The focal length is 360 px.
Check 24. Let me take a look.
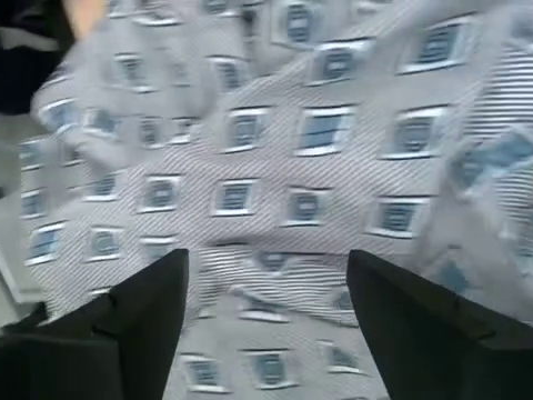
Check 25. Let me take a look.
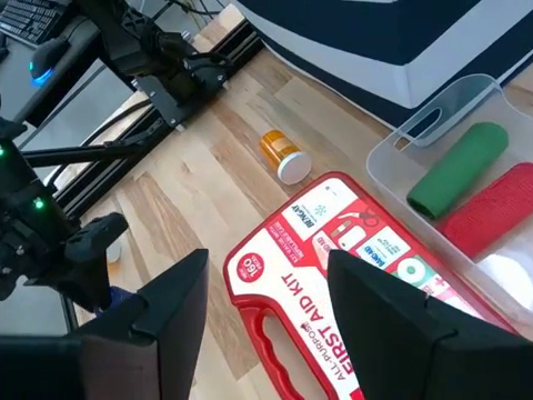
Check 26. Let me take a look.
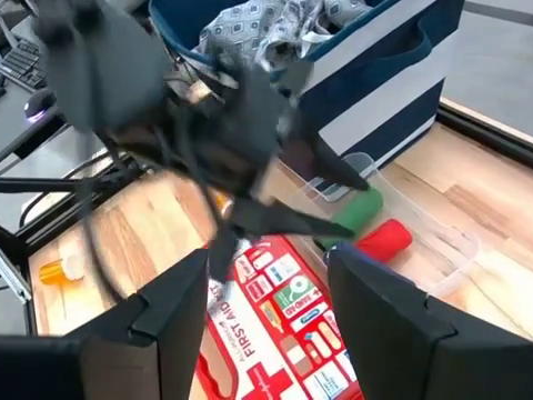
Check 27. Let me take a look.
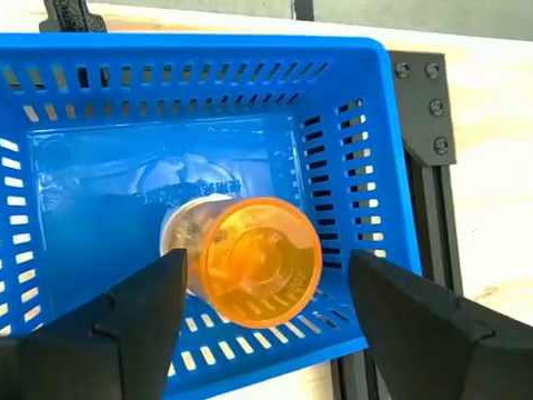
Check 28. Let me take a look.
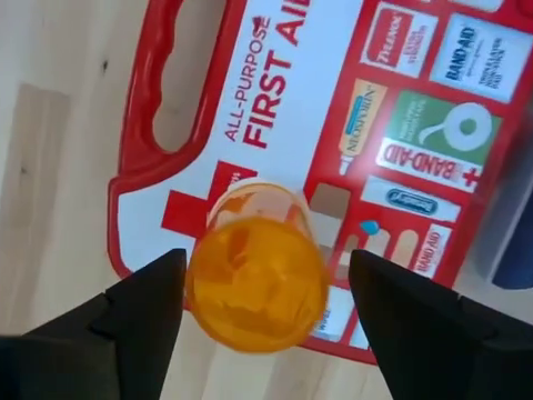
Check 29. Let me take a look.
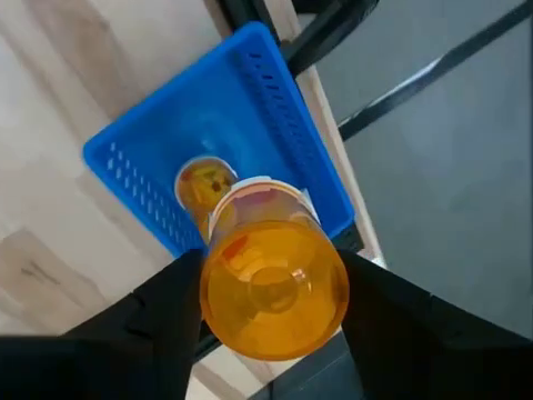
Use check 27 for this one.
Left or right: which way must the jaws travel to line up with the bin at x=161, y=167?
Left

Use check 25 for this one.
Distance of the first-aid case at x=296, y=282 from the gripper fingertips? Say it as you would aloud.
Nine inches

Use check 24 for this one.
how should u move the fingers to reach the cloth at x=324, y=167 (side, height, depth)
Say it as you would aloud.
One inch right, one inch up, one inch forward

